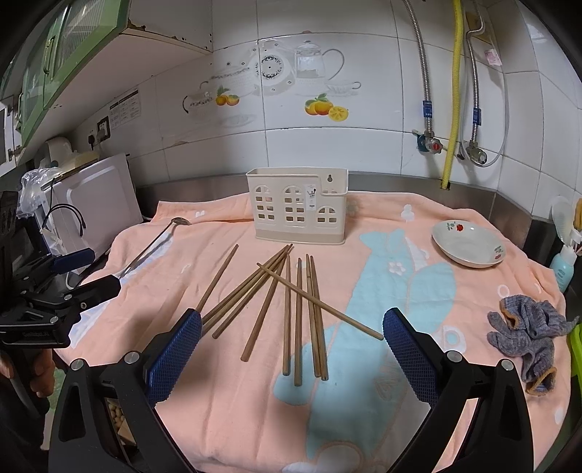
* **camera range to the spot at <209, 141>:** 20.7 inches.
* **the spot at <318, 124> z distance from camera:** 18.2 inches.
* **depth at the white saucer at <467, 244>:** 15.3 inches.
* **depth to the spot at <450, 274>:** 12.9 inches.
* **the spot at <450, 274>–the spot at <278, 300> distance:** 12.2 inches.
